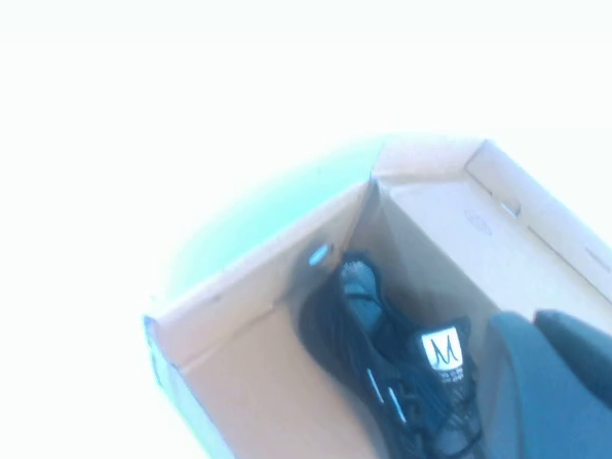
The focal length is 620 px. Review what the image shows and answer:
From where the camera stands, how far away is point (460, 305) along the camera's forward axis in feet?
1.596

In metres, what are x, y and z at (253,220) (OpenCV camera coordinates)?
(-0.053, -0.009, 0.620)

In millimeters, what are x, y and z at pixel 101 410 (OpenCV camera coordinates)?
(-167, 147, 500)

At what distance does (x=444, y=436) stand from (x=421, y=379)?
0.044 m

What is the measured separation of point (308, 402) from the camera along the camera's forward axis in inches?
20.64

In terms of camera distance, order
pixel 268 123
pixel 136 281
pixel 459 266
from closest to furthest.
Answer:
pixel 459 266 < pixel 136 281 < pixel 268 123

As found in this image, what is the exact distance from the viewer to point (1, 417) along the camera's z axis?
486mm

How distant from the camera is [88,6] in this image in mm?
749

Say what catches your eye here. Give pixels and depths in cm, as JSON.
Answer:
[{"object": "box", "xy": [250, 296], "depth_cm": 50.3}, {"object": "shoe", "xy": [403, 388], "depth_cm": 46.7}]

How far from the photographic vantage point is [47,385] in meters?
0.504

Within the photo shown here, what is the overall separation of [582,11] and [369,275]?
1.069 ft

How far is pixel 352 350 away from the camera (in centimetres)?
49.2

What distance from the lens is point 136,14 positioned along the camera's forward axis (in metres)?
0.753

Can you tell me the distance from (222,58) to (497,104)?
1.063 feet

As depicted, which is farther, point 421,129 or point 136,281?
point 421,129

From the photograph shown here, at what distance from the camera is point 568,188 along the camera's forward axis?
2.242ft

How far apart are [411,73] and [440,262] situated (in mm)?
359

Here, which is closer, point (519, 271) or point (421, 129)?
point (519, 271)
